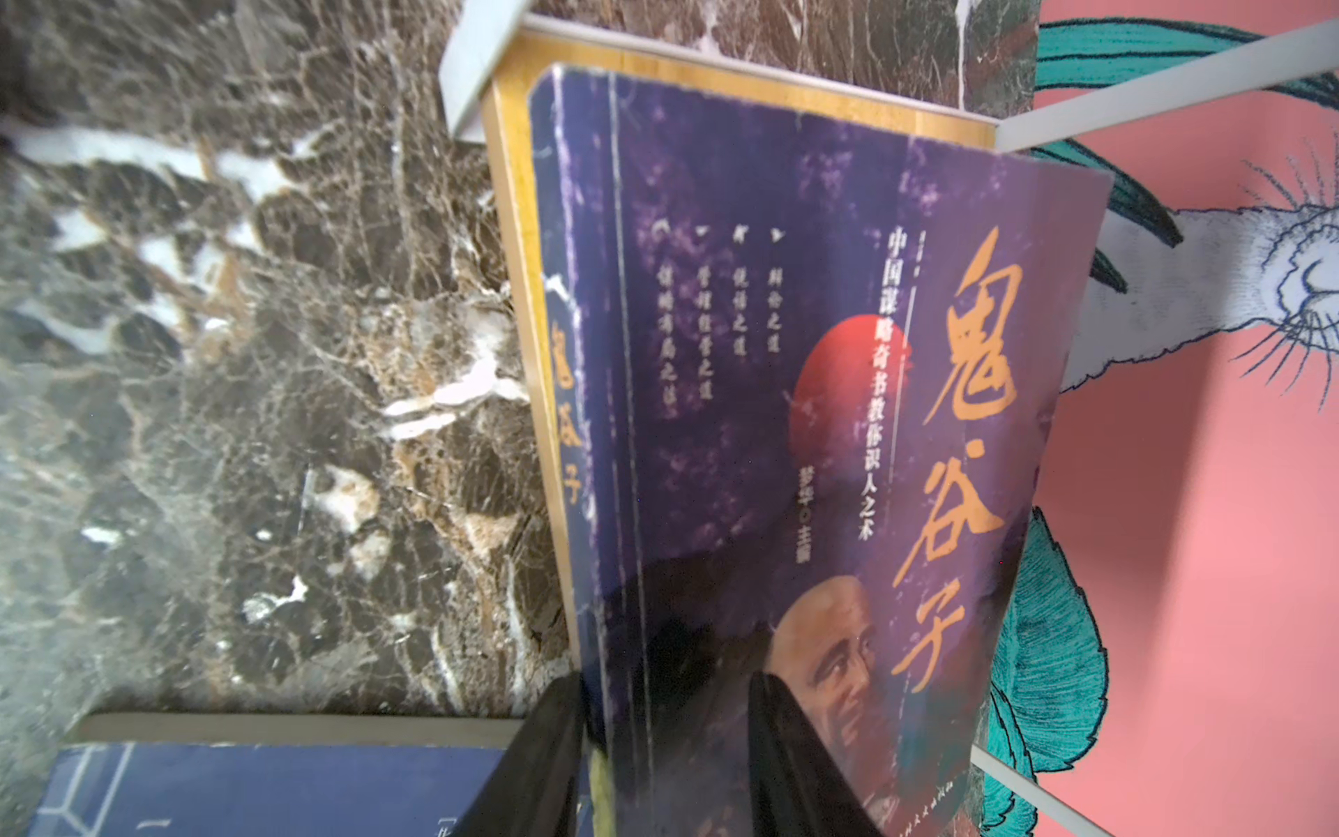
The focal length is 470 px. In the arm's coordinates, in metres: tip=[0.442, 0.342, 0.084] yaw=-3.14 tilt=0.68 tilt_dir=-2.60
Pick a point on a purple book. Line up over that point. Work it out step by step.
Purple book: pixel (724, 326)
Where the gripper would land: (658, 703)
Gap right in the image ≈ 0.006 m
Gap up in the image ≈ 0.069 m
Image right, in the arm's axes = (cos(yaw), sin(yaw)) = (cos(-3.14), sin(-3.14)) = (-1.000, -0.002)
Image up, in the arm's axes = (-sin(yaw), cos(yaw)) = (0.002, -1.000)
Move = gap right × image right + gap up × image up = 0.006 × (-1.000, -0.002) + 0.069 × (0.002, -1.000) = (-0.006, -0.069) m
New position = tip + move = (0.442, 0.342) + (-0.006, -0.069) = (0.436, 0.273) m
Distance to move = √((-0.006)² + (-0.069)²) = 0.069 m
Lined up already (within 0.02 m)? 0.069 ≥ 0.02, so no
